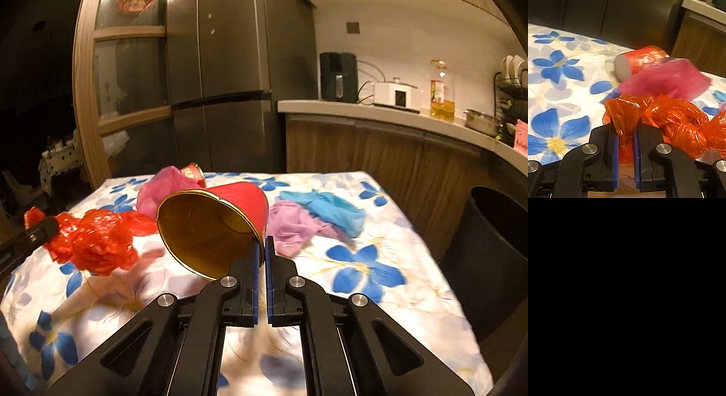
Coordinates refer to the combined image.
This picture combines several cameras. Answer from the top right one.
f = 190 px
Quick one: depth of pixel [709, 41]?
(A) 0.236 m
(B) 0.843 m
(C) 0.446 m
(B) 0.843 m
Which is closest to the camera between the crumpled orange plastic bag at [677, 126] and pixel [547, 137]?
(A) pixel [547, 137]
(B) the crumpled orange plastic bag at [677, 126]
(B) the crumpled orange plastic bag at [677, 126]
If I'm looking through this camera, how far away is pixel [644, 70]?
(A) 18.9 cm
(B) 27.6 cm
(B) 27.6 cm
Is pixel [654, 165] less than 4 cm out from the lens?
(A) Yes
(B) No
(B) No
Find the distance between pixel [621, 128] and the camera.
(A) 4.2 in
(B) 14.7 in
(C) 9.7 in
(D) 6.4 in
(A) 4.2 in
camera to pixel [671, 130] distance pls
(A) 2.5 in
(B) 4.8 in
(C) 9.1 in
(B) 4.8 in
